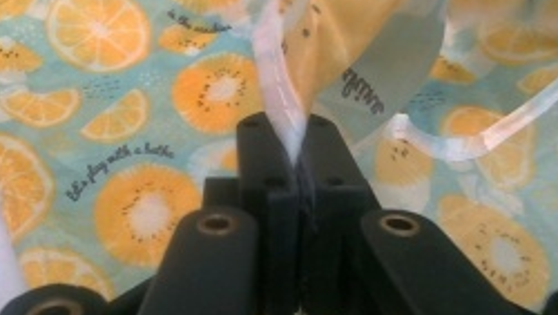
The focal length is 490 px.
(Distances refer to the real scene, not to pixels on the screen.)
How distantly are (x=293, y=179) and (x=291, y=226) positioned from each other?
0.033 ft

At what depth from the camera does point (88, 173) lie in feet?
0.66

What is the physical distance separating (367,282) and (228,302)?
2.5 centimetres

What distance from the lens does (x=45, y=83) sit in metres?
0.23

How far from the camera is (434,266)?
0.232 ft

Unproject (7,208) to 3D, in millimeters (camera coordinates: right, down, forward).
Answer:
(-111, 21, 190)

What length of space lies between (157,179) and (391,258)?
0.15 m

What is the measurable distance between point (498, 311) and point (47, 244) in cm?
17.2

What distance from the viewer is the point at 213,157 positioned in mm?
210

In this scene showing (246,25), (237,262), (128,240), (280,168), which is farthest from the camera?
(246,25)

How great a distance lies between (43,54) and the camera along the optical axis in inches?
9.22

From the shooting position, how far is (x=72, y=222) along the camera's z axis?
0.19 meters

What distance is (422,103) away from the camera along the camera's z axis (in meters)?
0.23

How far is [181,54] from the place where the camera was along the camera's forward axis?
0.24 m

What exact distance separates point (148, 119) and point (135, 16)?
0.07 m

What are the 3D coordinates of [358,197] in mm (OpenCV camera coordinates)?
(14, 7, 88)

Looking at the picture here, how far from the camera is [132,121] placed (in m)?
0.22

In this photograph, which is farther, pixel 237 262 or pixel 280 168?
pixel 280 168

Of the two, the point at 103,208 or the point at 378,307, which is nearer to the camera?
the point at 378,307

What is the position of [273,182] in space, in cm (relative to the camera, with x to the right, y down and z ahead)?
(-0.1, 0.5, 9.2)

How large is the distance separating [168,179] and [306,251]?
0.13 meters

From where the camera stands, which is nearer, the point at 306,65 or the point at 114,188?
the point at 306,65

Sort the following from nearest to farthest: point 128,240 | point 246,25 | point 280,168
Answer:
point 280,168, point 128,240, point 246,25
